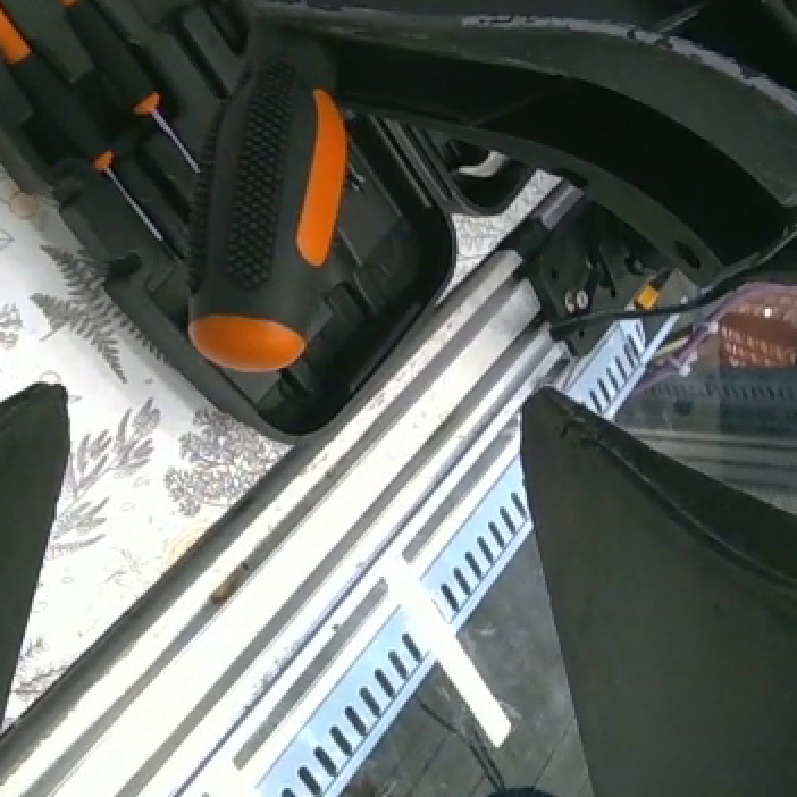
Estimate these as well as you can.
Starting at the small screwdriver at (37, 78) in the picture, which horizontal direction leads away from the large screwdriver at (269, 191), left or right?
left
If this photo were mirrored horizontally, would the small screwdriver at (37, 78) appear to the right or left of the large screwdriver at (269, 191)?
right
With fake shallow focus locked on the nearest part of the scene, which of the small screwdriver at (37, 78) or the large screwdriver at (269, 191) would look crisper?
the large screwdriver
